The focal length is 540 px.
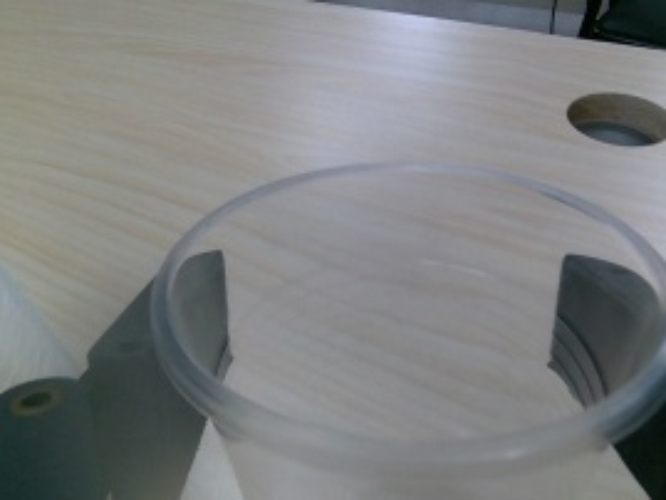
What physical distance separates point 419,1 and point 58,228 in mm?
1523

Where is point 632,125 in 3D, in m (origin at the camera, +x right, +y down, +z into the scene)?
(0.161, -0.067, 0.284)

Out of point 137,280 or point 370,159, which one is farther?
point 370,159

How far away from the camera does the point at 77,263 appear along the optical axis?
8.67 inches

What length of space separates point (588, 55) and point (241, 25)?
22.7 cm

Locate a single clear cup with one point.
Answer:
[414, 370]

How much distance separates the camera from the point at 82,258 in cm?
22.2

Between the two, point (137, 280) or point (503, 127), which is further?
point (503, 127)

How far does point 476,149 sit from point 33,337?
0.650 ft

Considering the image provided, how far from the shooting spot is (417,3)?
1.545 m

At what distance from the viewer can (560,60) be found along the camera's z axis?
1.023ft

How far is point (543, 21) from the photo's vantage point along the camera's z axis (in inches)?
54.99

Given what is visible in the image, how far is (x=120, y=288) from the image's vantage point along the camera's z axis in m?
0.209

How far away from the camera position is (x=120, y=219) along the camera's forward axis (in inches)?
9.40

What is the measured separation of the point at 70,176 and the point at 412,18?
0.242m

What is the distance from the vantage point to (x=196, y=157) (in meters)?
0.268

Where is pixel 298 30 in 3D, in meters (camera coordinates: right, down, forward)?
(-0.023, -0.149, 0.367)

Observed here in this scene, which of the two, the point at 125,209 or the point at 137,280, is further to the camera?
the point at 125,209
